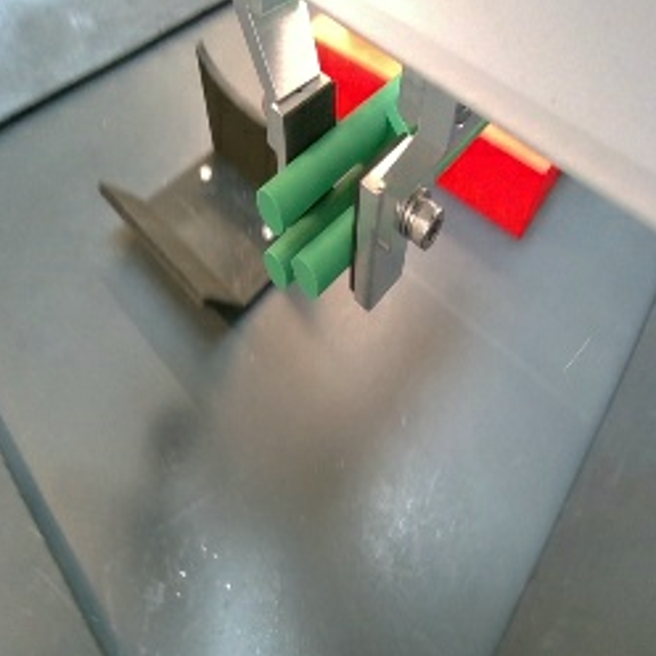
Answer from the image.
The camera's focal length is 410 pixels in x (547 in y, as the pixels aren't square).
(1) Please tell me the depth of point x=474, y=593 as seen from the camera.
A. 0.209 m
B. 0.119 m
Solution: A. 0.209 m
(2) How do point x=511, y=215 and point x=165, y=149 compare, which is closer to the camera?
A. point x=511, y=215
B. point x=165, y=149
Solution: A. point x=511, y=215
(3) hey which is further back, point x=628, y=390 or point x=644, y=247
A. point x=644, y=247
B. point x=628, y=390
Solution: A. point x=644, y=247
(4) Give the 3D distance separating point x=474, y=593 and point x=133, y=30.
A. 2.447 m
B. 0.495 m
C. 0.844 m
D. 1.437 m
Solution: B. 0.495 m
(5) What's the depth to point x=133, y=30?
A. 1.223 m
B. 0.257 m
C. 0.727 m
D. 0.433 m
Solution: D. 0.433 m
